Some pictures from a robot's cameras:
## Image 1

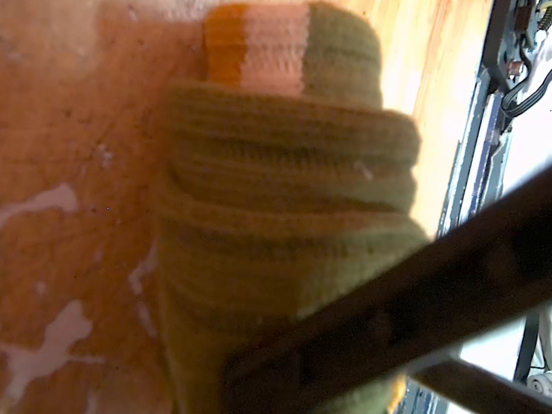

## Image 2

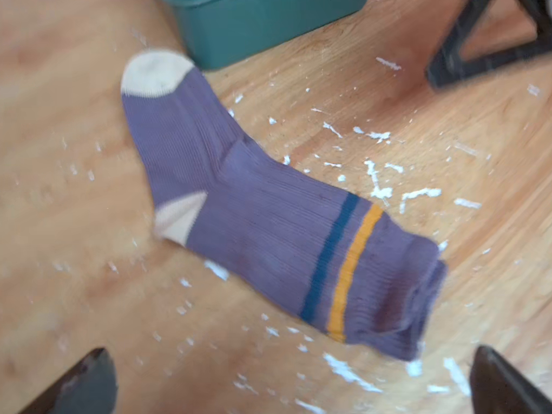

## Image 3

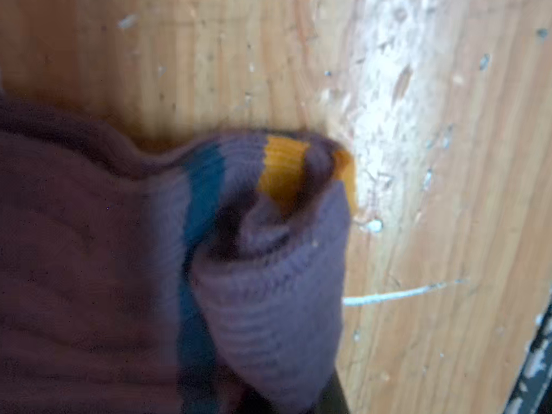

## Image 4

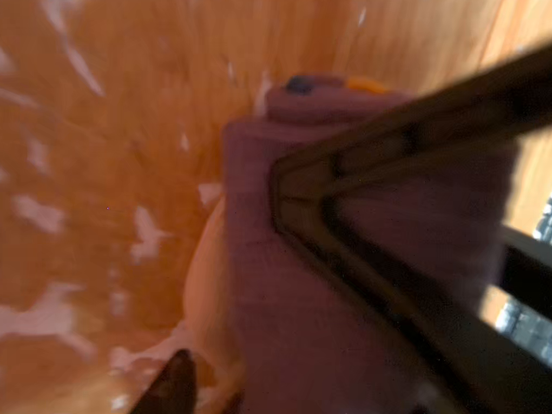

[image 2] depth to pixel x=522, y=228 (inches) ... 10.9
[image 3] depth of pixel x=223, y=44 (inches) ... 2.7
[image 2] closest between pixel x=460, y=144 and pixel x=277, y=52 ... pixel x=460, y=144
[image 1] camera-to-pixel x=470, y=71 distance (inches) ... 8.0
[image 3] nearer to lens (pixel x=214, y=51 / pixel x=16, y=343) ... pixel x=214, y=51
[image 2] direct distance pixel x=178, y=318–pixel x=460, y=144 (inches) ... 10.5
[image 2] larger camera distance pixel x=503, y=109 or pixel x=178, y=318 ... pixel x=503, y=109
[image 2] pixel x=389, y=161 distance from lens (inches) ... 12.2
